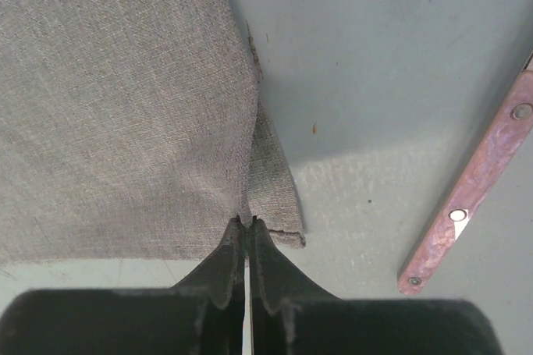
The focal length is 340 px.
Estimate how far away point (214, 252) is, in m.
0.10
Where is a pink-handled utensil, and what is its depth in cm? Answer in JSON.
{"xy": [491, 152], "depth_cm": 12.1}
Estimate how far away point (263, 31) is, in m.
0.13
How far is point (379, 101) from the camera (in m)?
0.13
